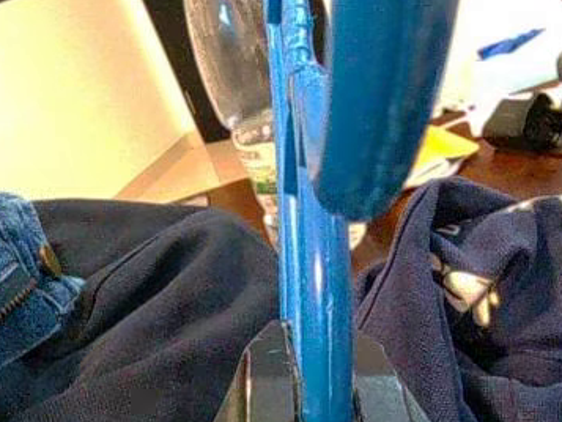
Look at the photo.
**Determine the distance from the surface at x=136, y=236 to the surface at x=151, y=292. Measure in centimetres. Leave out the unit.**
4.5

**Tell me the distance from the viewpoint to the surface at x=181, y=298. Measure in centimetres. Leave out the unit.**
22.3

**Work out how far the surface at x=247, y=32 is from the camera's viewpoint. Measure in centimetres. Leave out the unit.**
40.9

**Compare the depth of the surface at x=202, y=263 and the surface at x=529, y=118. Which is farther?**
surface at x=529, y=118

**I need to know: is the surface at x=136, y=236 nearer the camera than the surface at x=542, y=375 is? Reply YES or NO.**
NO.

**Estimate depth: the surface at x=151, y=292. Measure in centimetres. Leave out the unit.**
24.1

